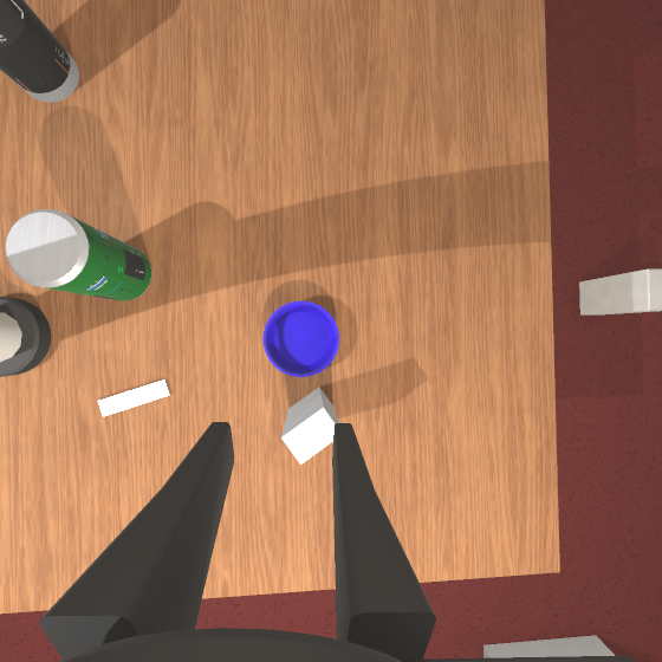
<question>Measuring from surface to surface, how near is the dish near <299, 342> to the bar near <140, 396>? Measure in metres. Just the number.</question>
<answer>0.127</answer>
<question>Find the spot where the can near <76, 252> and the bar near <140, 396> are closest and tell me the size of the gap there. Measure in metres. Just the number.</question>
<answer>0.101</answer>
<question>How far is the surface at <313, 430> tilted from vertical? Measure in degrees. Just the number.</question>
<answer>90</answer>
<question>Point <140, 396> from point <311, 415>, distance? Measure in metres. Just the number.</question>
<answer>0.230</answer>
